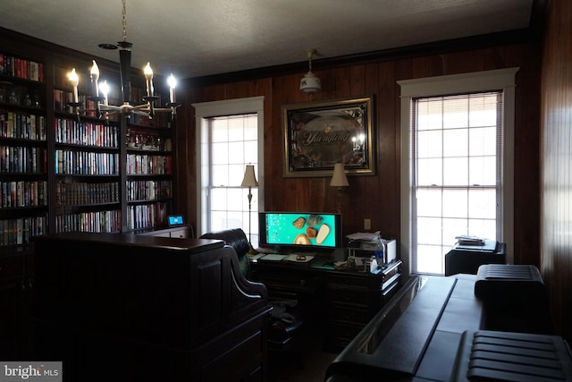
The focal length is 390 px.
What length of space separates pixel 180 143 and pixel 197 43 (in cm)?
169

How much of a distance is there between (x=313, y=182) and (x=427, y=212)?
119 cm

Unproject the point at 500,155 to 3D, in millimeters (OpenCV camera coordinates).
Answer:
(1874, -313, 3449)

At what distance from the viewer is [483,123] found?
11.5ft

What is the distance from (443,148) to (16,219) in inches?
154

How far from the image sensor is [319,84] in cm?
399

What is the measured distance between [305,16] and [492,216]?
92.7 inches

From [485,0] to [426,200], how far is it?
1.74 meters

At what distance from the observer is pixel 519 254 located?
3.37 metres

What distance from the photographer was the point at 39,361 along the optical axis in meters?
1.98

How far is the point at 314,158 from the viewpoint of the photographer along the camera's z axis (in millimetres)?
4160

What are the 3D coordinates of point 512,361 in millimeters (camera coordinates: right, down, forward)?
(463, 349, 805)

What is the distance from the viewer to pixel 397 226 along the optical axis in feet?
12.5

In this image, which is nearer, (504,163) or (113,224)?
(504,163)

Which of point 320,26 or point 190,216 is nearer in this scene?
point 320,26

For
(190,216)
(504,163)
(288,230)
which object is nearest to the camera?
(504,163)

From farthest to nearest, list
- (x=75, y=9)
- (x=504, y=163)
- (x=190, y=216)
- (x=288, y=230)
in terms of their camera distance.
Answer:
(x=190, y=216) > (x=288, y=230) > (x=504, y=163) > (x=75, y=9)

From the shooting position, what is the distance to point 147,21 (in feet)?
10.1

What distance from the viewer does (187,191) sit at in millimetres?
4969

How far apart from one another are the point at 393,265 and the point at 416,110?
1476 millimetres

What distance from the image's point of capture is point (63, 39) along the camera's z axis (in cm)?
348

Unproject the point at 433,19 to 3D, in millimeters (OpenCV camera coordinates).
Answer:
(1151, -1335, 3064)

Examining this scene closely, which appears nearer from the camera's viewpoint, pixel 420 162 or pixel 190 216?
pixel 420 162
